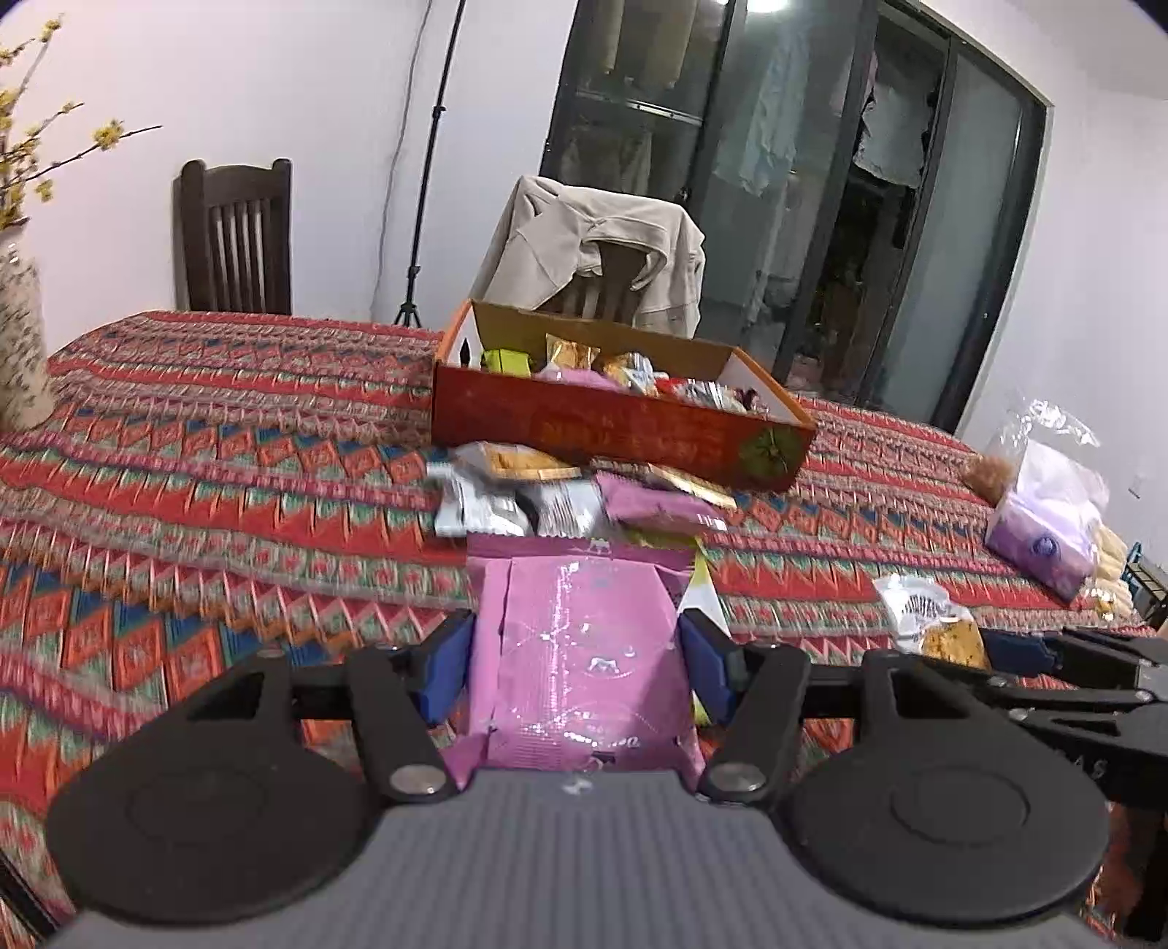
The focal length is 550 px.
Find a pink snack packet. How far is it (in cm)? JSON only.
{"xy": [585, 658], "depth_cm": 13.0}
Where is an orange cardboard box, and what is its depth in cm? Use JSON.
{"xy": [621, 431], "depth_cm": 43.6}
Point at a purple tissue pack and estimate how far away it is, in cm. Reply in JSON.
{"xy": [1044, 548], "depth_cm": 42.2}
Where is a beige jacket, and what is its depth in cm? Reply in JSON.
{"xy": [599, 249], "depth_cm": 126.0}
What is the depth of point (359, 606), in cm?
26.8
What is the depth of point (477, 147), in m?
1.568
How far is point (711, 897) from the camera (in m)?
0.041
